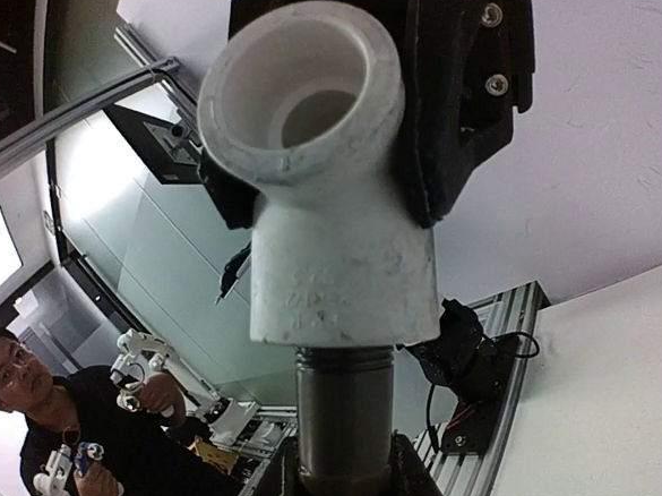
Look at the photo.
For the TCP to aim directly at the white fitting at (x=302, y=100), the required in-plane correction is 1.0cm left and 8.3cm up.
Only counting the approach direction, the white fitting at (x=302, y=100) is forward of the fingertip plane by 1.2cm.
